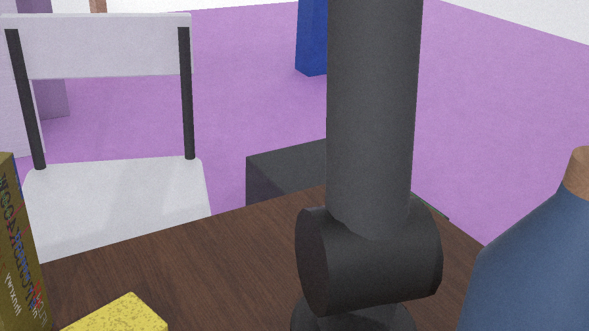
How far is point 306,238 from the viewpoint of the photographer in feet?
1.555

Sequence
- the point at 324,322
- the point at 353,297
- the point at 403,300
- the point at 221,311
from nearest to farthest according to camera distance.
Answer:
the point at 353,297
the point at 403,300
the point at 324,322
the point at 221,311

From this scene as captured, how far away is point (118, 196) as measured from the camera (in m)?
1.273

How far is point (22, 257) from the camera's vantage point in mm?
474

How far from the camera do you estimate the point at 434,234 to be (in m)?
0.452

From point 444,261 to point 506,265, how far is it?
40.8cm

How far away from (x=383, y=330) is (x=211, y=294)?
8.09 inches

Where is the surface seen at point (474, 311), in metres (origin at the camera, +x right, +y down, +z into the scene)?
(0.099, 0.081, 0.292)

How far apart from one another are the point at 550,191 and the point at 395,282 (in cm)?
212.3

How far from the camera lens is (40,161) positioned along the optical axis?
1.349 m

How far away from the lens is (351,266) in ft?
1.405

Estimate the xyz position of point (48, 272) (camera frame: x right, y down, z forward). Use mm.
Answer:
(-284, 124, 614)

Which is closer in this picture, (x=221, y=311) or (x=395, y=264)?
(x=395, y=264)

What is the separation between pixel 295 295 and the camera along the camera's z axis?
0.603m

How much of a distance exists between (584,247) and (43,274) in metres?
0.563

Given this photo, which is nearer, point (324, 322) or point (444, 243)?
point (324, 322)

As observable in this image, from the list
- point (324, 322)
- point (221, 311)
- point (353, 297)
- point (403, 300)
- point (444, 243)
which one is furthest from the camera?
point (444, 243)

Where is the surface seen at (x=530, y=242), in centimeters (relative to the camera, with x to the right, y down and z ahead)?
(12.0, 3.9, 26.9)

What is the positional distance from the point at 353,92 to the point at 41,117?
2.588m

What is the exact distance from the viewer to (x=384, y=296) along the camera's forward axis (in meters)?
0.449

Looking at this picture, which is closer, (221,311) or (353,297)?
(353,297)

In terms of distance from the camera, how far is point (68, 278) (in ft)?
1.991

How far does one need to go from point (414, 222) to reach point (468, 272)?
9.54 inches
